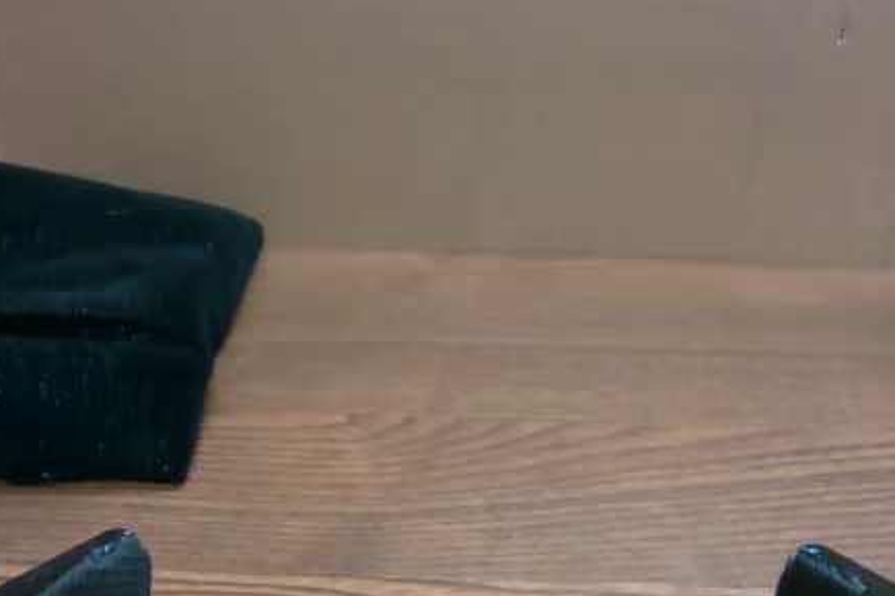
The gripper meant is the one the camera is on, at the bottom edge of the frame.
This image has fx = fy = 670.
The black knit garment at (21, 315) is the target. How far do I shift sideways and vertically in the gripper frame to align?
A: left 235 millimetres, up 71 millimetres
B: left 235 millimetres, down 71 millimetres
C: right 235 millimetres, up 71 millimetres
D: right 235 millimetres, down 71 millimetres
B
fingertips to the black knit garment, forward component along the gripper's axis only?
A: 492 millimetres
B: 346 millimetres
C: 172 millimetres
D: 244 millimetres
D
